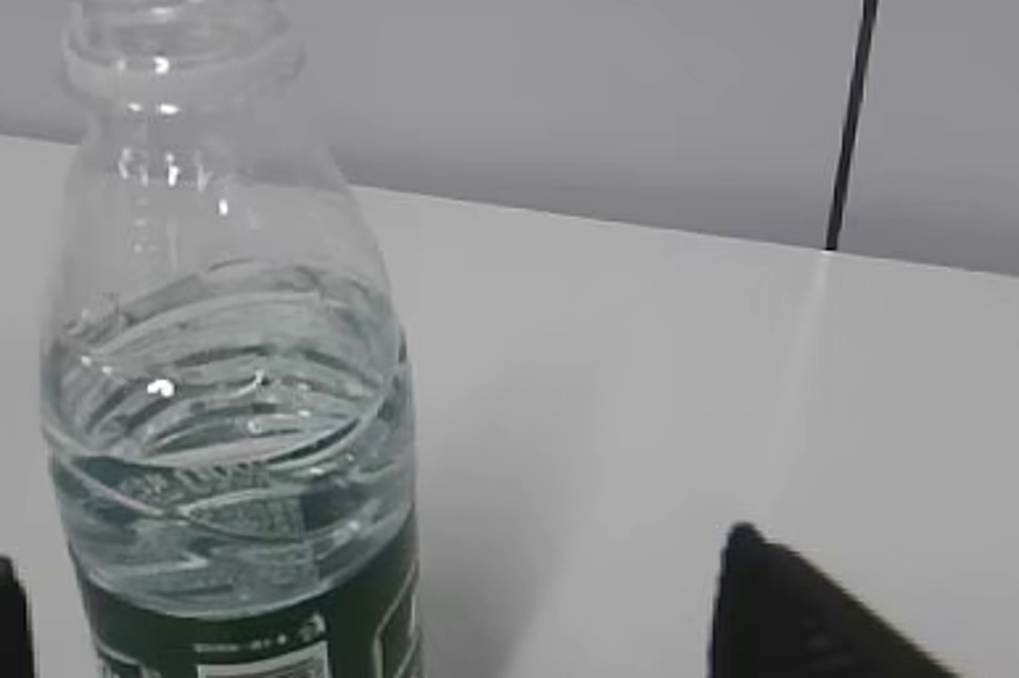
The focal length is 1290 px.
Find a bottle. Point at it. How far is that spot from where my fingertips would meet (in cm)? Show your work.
Where the fingertips would meet: pixel (371, 621), depth ≈ 12.1 cm
Bottle: pixel (236, 452), depth ≈ 19.6 cm
Forward = object depth − fingertip depth = 19.6 − 12.1 = 7.5 cm
Right of the fingertips ≈ -2.1 cm
Down from the fingertips ≈ -1.0 cm
Straight-line distance = √(forward² + right² + down²) = √(7.5² + (-2.1)² + (-1.0)²) = 7.9 cm
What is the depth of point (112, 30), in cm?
17.0
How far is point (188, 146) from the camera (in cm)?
18.2
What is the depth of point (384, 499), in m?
0.213
